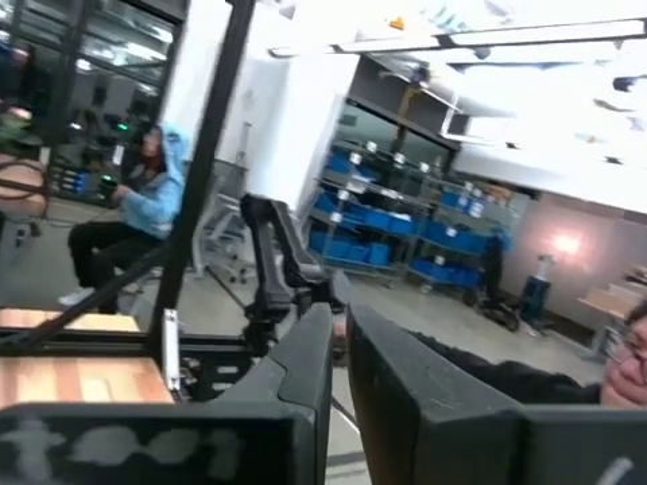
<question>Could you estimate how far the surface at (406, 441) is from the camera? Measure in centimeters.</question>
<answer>6.2cm</answer>
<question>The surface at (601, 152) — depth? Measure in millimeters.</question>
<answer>4579mm</answer>
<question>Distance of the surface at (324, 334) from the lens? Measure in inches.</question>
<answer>3.3in</answer>
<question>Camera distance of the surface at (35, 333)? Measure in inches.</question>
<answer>28.7in</answer>
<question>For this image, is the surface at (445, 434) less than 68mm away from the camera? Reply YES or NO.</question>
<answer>YES</answer>
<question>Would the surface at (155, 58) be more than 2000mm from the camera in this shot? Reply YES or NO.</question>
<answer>YES</answer>
